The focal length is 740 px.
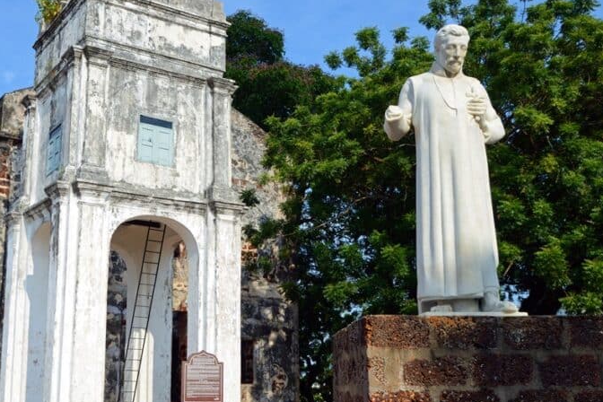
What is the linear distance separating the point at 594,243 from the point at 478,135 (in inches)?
263

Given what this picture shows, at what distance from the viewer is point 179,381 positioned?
16.5m

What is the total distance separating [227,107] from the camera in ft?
42.2

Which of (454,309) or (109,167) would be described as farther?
(109,167)

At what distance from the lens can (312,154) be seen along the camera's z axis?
1327cm

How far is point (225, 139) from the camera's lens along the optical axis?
41.5 ft

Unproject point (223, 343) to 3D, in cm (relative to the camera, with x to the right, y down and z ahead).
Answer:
(-123, 225, 1163)

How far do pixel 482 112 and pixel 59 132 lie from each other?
8705 millimetres

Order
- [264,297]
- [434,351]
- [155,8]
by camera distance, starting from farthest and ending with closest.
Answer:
[264,297] → [155,8] → [434,351]

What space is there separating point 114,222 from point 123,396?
14.4 feet

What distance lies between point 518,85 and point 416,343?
8.68 meters

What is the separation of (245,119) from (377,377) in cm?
1435

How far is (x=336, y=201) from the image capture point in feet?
45.7

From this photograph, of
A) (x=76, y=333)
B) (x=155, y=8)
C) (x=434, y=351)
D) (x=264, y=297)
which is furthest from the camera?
(x=264, y=297)

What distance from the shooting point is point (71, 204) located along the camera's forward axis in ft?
35.3

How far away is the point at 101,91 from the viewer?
11468 millimetres

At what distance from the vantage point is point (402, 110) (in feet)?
15.9

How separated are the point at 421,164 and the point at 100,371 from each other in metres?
7.36

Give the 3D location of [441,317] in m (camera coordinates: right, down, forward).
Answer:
(0.76, 0.64, 4.15)

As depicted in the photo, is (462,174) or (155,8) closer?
(462,174)

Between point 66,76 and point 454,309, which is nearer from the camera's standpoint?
point 454,309

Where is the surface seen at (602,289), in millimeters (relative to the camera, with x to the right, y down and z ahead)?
(3999, 1176, 10210)

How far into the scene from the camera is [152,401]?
1312 cm
